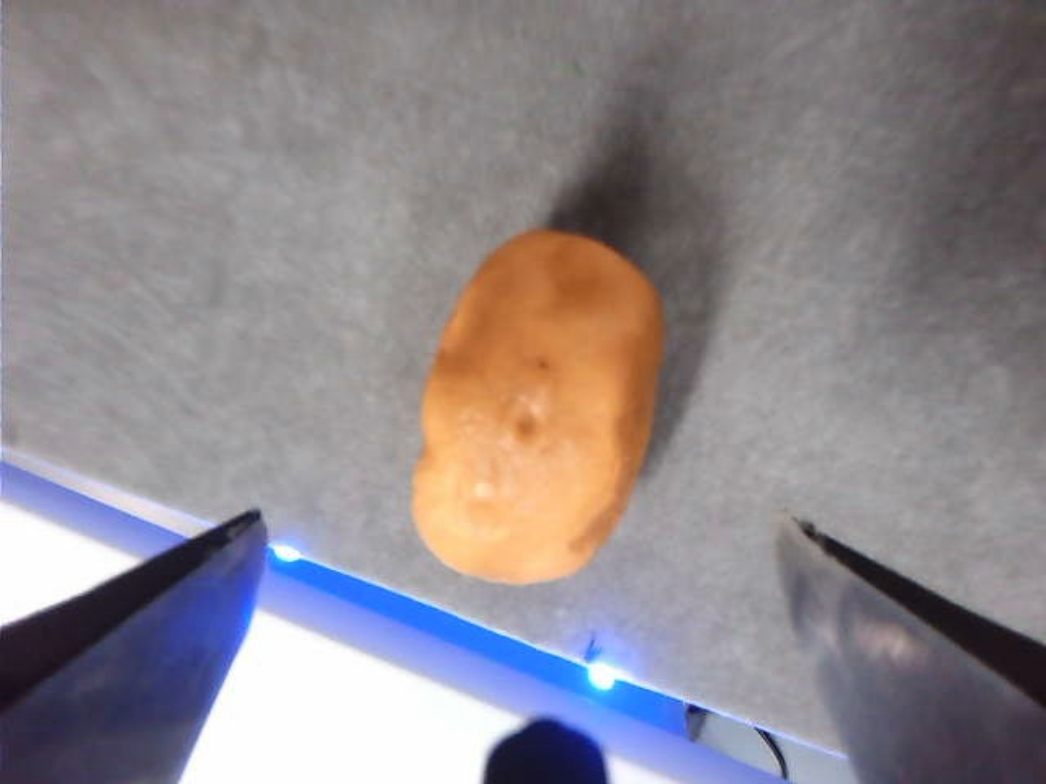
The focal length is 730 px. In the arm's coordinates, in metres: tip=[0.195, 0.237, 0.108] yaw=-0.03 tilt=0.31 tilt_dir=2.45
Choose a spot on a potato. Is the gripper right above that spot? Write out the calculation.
Potato: at (540, 410)
Where the gripper would land: (585, 492)
Error right in the picture: about -0.010 m
Error up in the picture: about 0.018 m
Picture right, in the arm's axes = (cos(yaw), sin(yaw)) = (cos(-0.03), sin(-0.03)) = (1.000, -0.030)
Picture up, in the arm's axes = (-sin(yaw), cos(yaw)) = (0.030, 1.000)
Move = error right * picture right + error up * picture up = -0.010 * (1.000, -0.030) + 0.018 * (0.030, 1.000) = (-0.009, 0.018) m
Goal = tip + move = (0.195, 0.237) + (-0.009, 0.018) = (0.186, 0.255) m
Distance to move = sqrt((-0.009)^2 + 0.018^2) = 0.02012 m
Lined up (within 0.02 m)? 0.02012 >= 0.02, so no
